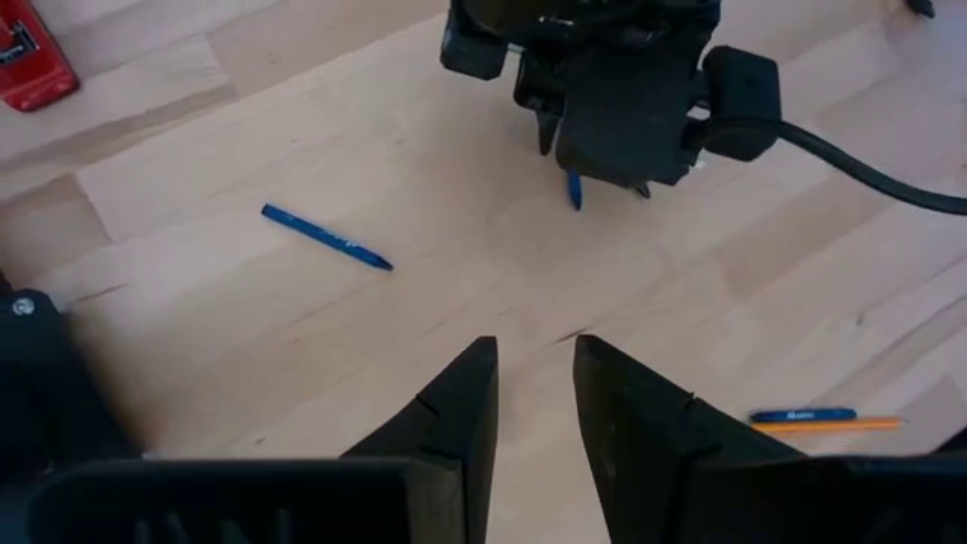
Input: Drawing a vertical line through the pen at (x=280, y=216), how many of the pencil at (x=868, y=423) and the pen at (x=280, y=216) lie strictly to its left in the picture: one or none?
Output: none
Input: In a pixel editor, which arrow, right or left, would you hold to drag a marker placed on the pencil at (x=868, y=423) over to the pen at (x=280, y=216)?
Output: left
